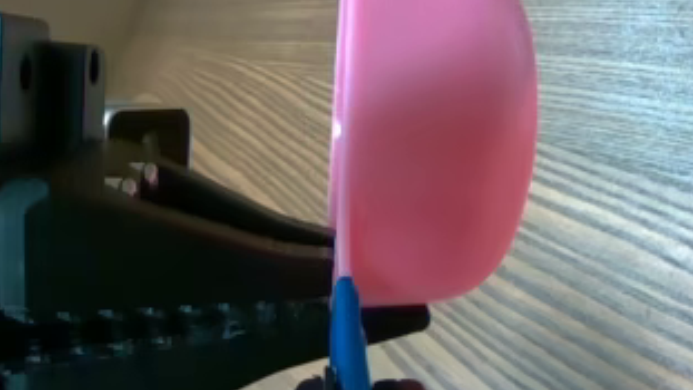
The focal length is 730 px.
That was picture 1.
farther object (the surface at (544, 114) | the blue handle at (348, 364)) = surface at (544, 114)
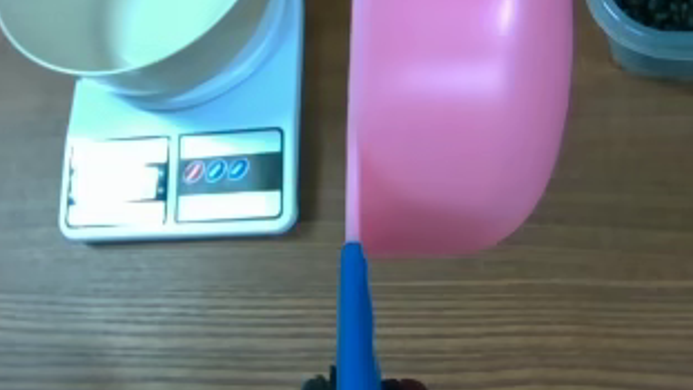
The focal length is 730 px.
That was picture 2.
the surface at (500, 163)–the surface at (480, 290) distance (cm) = 30.9
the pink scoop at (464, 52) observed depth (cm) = 9.9
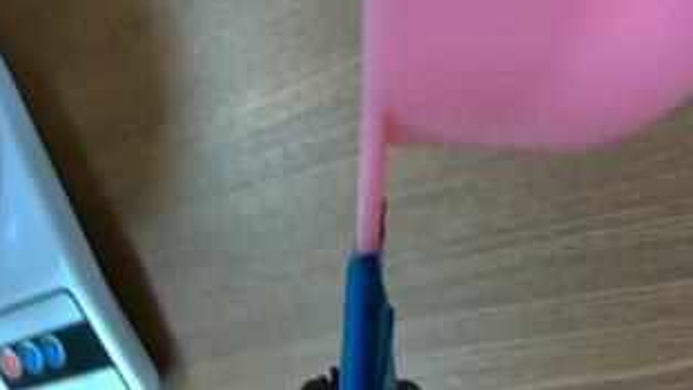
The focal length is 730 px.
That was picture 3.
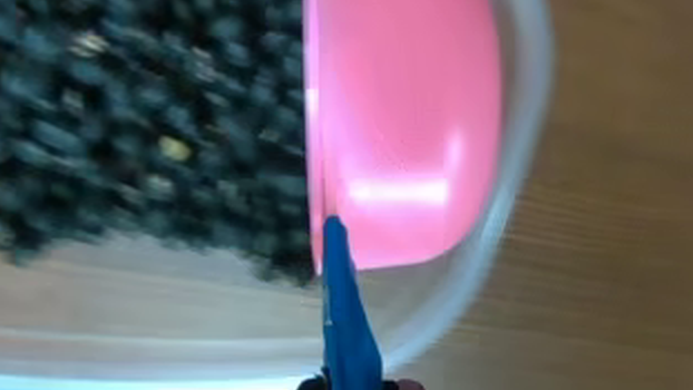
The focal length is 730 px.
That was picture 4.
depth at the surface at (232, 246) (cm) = 19.7
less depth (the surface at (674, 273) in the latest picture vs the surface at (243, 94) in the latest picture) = surface at (243, 94) in the latest picture
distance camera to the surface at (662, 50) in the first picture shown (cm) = 24.8
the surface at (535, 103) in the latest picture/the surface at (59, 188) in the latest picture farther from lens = surface at (535, 103) in the latest picture
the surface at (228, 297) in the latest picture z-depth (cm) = 24.3
